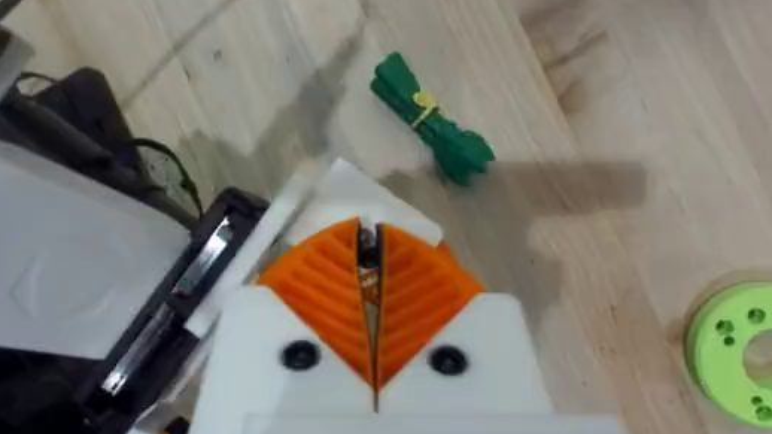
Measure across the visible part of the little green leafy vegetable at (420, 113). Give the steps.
Physical span ~ 9.7 cm
Edges: (375, 68), (481, 174)
Span in the image = sqrt((481 - 375)**2 + (174 - 68)**2) = 150 px
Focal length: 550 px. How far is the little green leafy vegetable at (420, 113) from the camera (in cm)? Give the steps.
Distance from the camera = focal length * physical span / span in the image = 550 * 9.7 / 150 = 35.6 cm
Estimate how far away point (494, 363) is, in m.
0.134
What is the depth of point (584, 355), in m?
0.367
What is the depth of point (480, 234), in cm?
37.3
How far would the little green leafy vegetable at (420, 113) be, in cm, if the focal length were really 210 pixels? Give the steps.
Distance from the camera = focal length * physical span / span in the image = 210 * 9.7 / 150 = 13.6 cm
